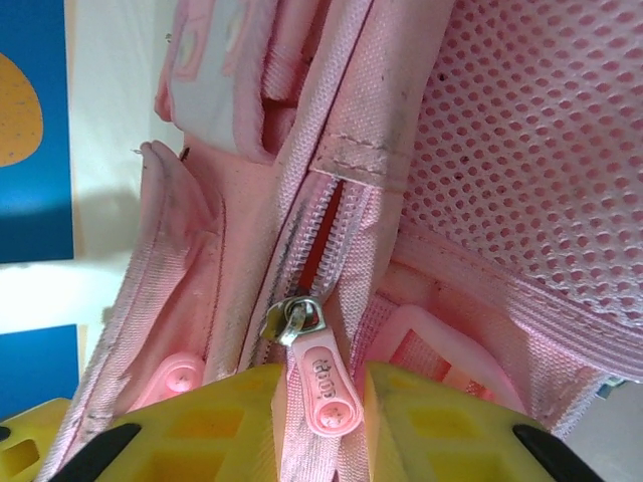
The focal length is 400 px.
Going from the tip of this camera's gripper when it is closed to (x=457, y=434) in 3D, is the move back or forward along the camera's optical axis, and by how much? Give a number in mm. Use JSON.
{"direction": "back", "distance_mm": 31}

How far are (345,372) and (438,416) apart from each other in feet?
0.087

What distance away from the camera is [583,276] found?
0.090m

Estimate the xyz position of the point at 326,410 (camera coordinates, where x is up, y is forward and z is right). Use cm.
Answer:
(-3.9, 9.2, 0.2)

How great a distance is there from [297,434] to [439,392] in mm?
44

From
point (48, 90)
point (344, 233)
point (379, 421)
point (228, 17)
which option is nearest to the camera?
point (379, 421)

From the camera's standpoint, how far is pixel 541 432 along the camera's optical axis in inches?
2.47

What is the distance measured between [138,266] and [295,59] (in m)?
0.070

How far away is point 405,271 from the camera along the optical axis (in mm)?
107

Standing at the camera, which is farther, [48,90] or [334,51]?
[48,90]

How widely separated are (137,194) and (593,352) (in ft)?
2.249

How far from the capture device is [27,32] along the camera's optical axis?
1.671ft

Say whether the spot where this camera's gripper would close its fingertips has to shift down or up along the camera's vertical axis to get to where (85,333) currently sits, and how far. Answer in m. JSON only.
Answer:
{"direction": "down", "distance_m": 0.133}

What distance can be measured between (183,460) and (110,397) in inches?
2.41

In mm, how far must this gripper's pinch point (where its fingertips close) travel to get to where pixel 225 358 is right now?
26

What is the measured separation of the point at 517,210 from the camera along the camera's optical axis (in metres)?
0.096

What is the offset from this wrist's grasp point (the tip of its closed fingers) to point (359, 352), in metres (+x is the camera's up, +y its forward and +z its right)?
(0.004, 0.010, 0.009)

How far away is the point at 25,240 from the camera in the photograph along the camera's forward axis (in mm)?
594

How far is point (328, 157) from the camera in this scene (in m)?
0.087

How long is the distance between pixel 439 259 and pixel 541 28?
0.057 m

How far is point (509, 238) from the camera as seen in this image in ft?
0.319

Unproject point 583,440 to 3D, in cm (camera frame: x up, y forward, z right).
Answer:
(-7.0, 13.8, 9.3)

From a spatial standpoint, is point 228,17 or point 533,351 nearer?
point 533,351

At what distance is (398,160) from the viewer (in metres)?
0.088

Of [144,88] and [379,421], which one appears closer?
[379,421]

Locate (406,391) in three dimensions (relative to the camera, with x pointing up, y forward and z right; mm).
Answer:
(-29, 76, 17)

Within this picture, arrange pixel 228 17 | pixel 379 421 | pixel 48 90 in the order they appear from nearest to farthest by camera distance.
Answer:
pixel 379 421 < pixel 228 17 < pixel 48 90
